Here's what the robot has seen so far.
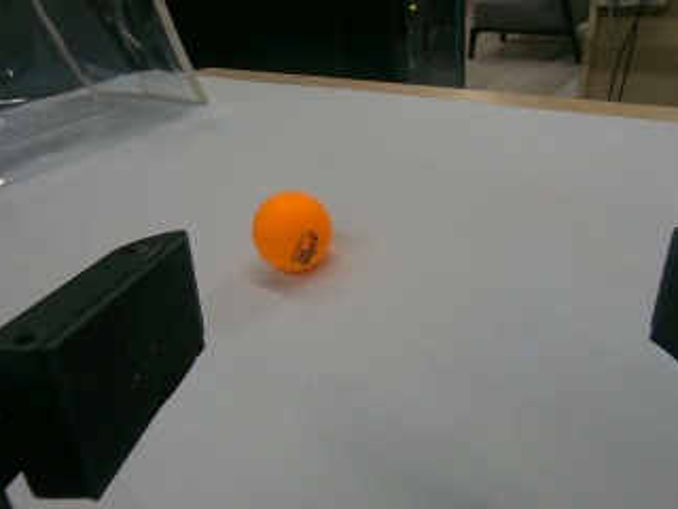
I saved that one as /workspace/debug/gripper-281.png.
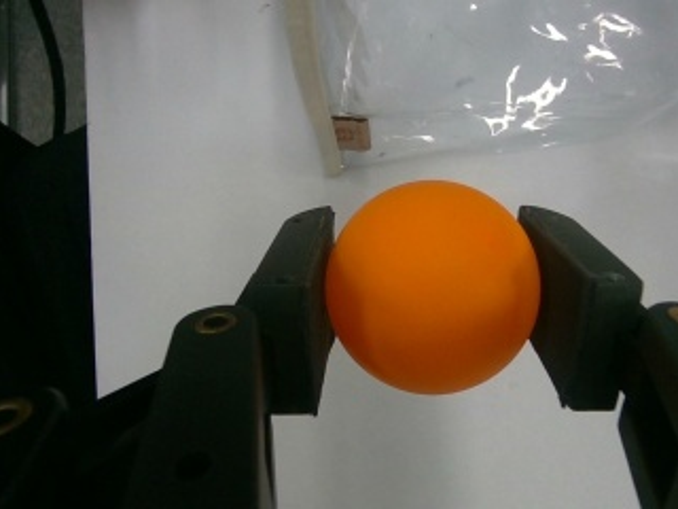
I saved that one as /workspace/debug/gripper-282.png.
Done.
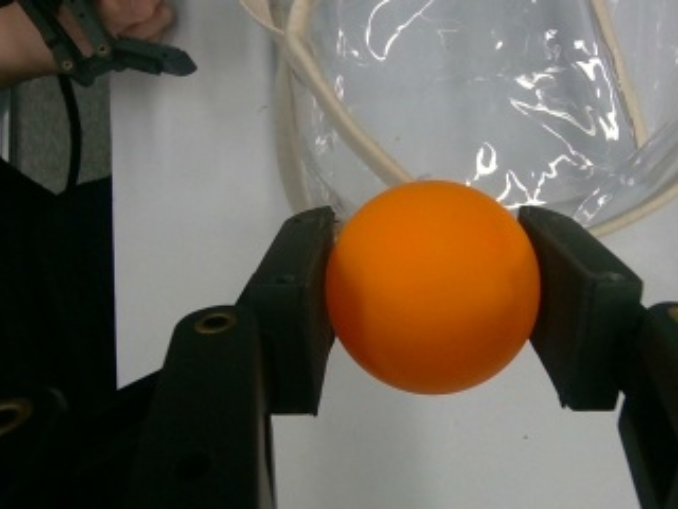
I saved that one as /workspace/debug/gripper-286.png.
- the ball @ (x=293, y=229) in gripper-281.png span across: 4 centimetres
